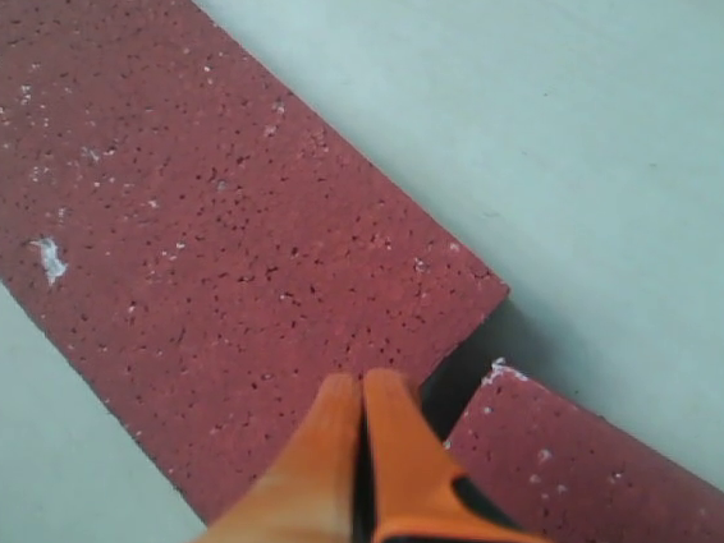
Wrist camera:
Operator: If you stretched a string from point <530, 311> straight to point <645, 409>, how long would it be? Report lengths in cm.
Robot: About 5.1 cm.
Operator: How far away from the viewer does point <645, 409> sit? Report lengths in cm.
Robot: The depth is 22.2 cm.
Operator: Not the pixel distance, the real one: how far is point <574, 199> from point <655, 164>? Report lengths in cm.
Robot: Just about 3.1 cm.
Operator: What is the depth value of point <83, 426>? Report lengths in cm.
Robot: Around 26.7 cm.
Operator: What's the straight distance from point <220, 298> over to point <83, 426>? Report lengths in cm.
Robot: I'd say 10.7 cm.
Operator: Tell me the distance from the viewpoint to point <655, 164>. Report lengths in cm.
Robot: About 22.9 cm from the camera.
